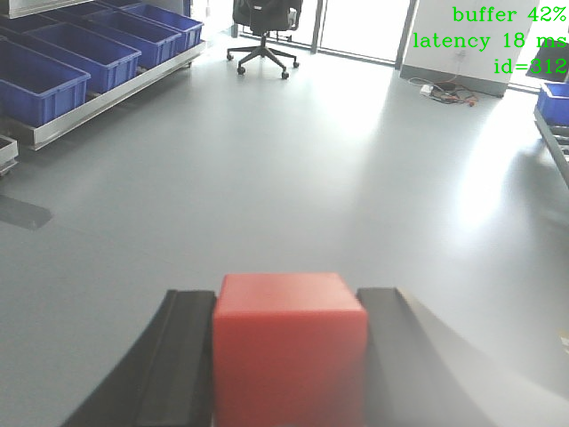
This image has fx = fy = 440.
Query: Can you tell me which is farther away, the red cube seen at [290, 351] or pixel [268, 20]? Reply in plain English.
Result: Pixel [268, 20] lies farther out.
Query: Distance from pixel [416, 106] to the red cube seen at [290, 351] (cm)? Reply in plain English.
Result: About 351 cm, straight-line.
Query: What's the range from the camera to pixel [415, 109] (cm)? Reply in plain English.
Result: I'd estimate 331 cm.
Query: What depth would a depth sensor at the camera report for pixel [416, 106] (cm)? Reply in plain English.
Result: I'd say 337 cm.
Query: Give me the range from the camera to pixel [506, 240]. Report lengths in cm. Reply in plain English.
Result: Roughly 199 cm.
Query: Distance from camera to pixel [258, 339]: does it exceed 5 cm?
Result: Yes.
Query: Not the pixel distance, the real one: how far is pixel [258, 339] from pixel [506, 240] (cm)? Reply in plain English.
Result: Somewhere around 215 cm.
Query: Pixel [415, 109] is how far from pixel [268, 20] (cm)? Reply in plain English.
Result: It's about 129 cm.
